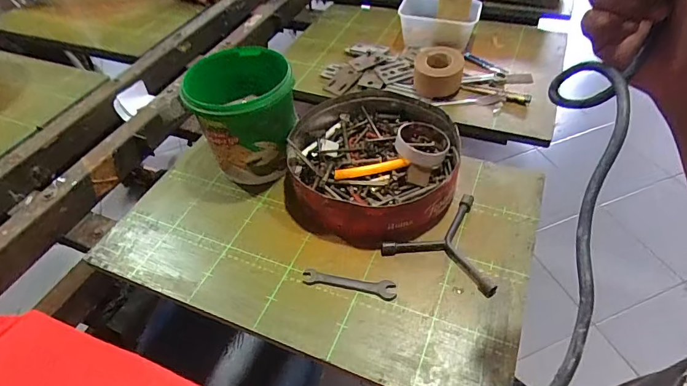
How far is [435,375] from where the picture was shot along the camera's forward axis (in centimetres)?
47.6

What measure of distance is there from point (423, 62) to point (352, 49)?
0.692 ft

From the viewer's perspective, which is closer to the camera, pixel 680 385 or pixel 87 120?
pixel 680 385

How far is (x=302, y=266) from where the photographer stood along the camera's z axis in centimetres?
58.2

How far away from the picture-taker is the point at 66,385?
499mm

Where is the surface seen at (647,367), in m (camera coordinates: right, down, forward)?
(0.980, 0.564, 1.367)

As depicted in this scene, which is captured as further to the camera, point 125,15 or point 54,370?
point 125,15

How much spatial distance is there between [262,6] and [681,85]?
91.7cm

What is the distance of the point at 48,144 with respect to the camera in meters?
0.74

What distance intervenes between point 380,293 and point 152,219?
1.231 ft

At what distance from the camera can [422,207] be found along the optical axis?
0.58 m

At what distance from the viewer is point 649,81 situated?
0.28 meters

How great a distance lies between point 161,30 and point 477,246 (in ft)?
3.05

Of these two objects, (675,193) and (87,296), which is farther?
(675,193)

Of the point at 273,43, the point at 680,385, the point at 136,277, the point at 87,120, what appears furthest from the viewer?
the point at 273,43

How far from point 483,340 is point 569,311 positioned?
107.2cm

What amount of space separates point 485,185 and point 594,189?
408 millimetres

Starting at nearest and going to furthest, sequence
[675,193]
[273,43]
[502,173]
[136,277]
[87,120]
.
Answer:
1. [136,277]
2. [502,173]
3. [87,120]
4. [273,43]
5. [675,193]

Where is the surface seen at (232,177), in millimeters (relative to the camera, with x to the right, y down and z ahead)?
(-184, -25, 704)

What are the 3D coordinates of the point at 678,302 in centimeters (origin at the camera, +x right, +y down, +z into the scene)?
(112.2, 36.8, 142.1)

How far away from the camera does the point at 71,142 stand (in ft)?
2.53

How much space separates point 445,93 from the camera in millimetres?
862

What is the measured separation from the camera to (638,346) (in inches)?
54.50
